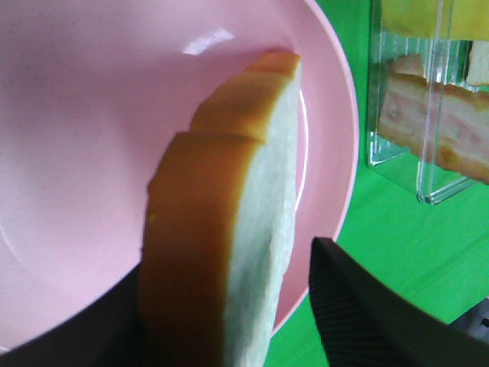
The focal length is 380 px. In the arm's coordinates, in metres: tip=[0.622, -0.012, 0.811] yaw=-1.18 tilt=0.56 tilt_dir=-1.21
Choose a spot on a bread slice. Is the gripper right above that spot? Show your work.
Bread slice: pixel (219, 227)
Going straight down, the gripper lands at: (163, 187)
Error right in the image: about -0.028 m (measured parallel to the ground, though from here the point appears right of the landing spot)
Error up in the image: about 0.040 m (measured parallel to the ground, though from here the point appears below the landing spot)
Image right, in the arm's axes = (cos(yaw), sin(yaw)) = (cos(-1.18), sin(-1.18)) = (0.381, -0.925)
Image up, in the arm's axes = (-sin(yaw), cos(yaw)) = (0.925, 0.381)
Move = error right * image right + error up * image up = -0.028 * (0.381, -0.925) + 0.040 * (0.925, 0.381) = (0.026, 0.041) m
Goal = tip + move = (0.622, -0.012) + (0.026, 0.041) = (0.648, 0.029) m
Distance to move = sqrt(0.026^2 + 0.041^2) = 0.049 m
Lined up (within 0.02 m)? 0.049 >= 0.02, so no
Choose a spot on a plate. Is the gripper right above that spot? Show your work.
Plate: pixel (102, 78)
Going straight down, the gripper lands at: (163, 187)
Error right in the image: about -0.021 m
Error up in the image: about 0.051 m
Image right, in the arm's axes = (cos(yaw), sin(yaw)) = (cos(-1.18), sin(-1.18)) = (0.381, -0.925)
Image up, in the arm's axes = (-sin(yaw), cos(yaw)) = (0.925, 0.381)
Move = error right * image right + error up * image up = -0.021 * (0.381, -0.925) + 0.051 * (0.925, 0.381) = (0.039, 0.039) m
Goal = tip + move = (0.622, -0.012) + (0.039, 0.039) = (0.661, 0.027) m
Distance to move = sqrt(0.039^2 + 0.039^2) = 0.055 m
Lined up (within 0.02 m)? 0.055 >= 0.02, so no
